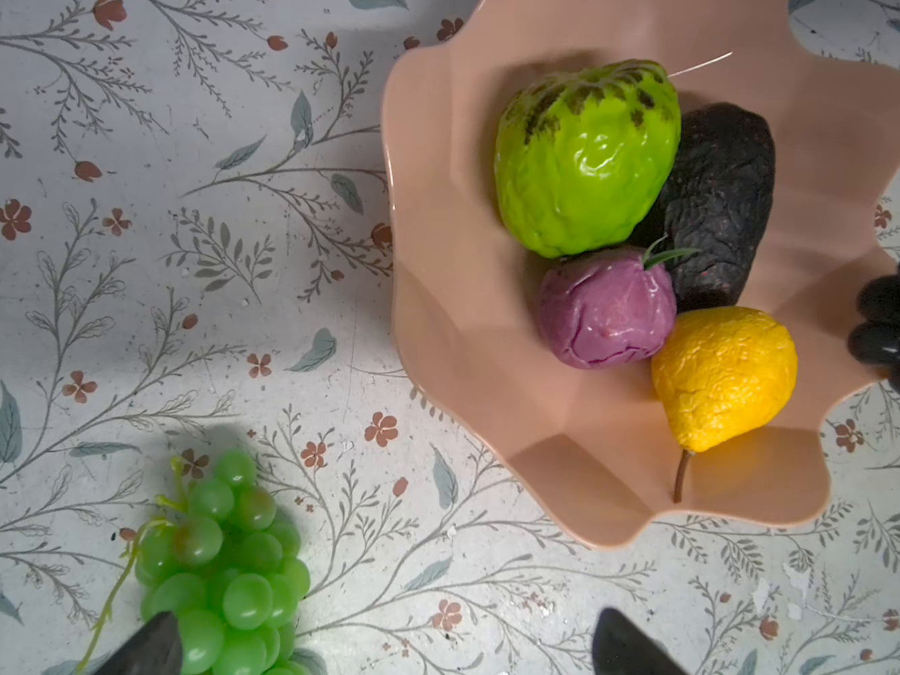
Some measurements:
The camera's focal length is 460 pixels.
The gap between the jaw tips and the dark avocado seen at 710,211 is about 0.212 metres.
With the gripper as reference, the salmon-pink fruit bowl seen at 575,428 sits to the right.
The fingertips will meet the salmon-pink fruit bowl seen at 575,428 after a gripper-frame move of 0.093 metres right, 0.033 metres down and 0.123 metres forward.
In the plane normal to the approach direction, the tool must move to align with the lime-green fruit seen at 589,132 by 0.076 metres right and 0.087 metres up.
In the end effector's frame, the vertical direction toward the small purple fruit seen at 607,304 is up.
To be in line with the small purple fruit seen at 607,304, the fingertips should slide 0.095 metres right.
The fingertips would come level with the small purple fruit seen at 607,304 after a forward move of 0.122 metres.
